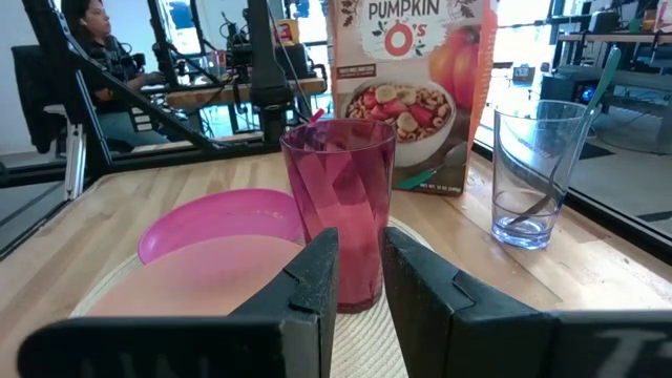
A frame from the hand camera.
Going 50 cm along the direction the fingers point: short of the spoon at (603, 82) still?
no
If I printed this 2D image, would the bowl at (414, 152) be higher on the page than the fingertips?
yes
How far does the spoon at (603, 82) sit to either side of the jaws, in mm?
right 219 mm
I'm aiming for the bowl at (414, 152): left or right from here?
right
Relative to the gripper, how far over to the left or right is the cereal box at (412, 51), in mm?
right 88 mm
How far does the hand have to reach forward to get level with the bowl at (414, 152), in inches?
14.9 in
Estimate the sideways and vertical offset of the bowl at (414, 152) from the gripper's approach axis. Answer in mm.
right 102 mm; down 65 mm
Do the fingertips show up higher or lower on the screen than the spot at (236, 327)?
higher
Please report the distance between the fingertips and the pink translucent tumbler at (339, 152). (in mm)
121 mm
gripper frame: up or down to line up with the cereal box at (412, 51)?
up
